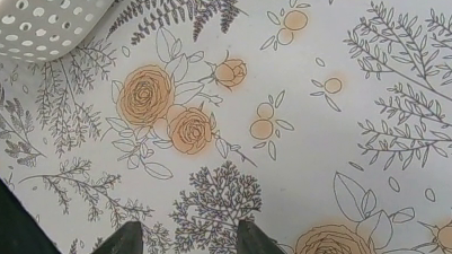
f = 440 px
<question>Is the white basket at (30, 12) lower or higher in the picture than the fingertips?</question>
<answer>Higher.</answer>
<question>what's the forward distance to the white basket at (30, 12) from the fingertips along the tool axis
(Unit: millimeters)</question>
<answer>About 141 millimeters.</answer>
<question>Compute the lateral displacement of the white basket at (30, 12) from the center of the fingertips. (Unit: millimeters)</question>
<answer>Left by 88 millimeters.</answer>
